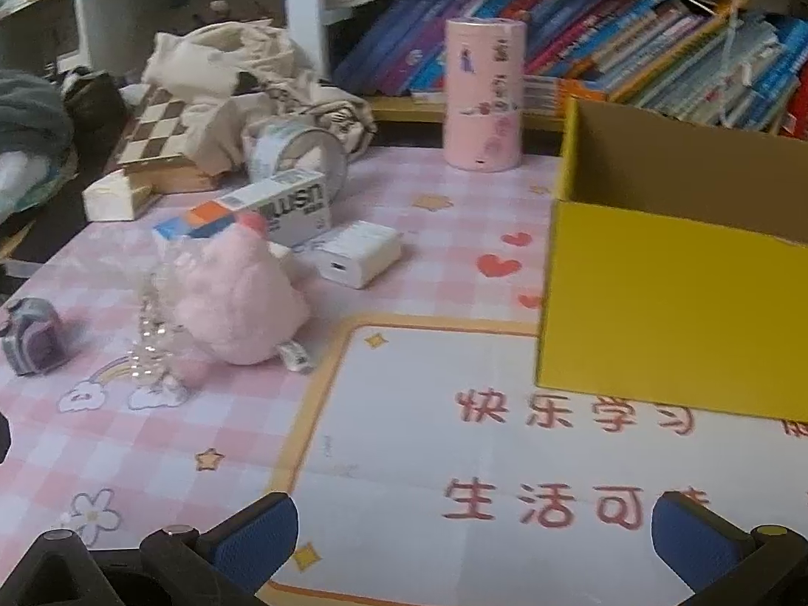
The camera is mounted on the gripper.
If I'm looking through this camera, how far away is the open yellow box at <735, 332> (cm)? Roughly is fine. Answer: ~27 cm
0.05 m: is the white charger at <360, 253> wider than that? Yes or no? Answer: yes
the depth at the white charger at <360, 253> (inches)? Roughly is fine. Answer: ~15 in
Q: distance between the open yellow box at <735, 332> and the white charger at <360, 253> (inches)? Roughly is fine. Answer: ~10 in
